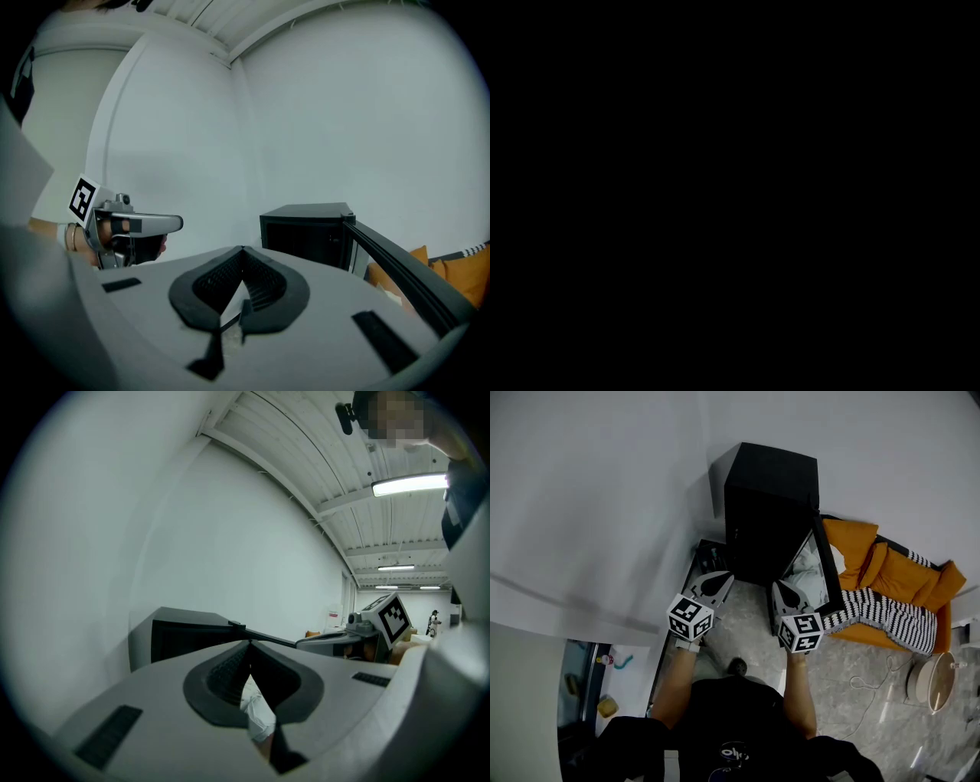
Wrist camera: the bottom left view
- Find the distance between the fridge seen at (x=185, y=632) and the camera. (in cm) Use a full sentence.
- The distance between the lens and the fridge seen at (x=185, y=632) is 39.9 centimeters.
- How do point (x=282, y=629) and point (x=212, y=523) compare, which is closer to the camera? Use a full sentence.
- Depth-wise, of point (x=282, y=629) and point (x=212, y=523), the nearer is point (x=212, y=523).
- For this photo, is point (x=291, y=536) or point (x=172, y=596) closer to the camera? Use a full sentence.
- Looking at point (x=291, y=536) and point (x=172, y=596), the camera sits closer to point (x=172, y=596).
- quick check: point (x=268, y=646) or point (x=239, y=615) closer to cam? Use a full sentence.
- Between point (x=268, y=646) and point (x=239, y=615), the one that comes first in depth is point (x=268, y=646).
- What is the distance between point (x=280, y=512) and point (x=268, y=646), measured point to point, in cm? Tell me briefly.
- Straight-line distance, point (x=280, y=512) to point (x=268, y=646): 156.8 centimeters.
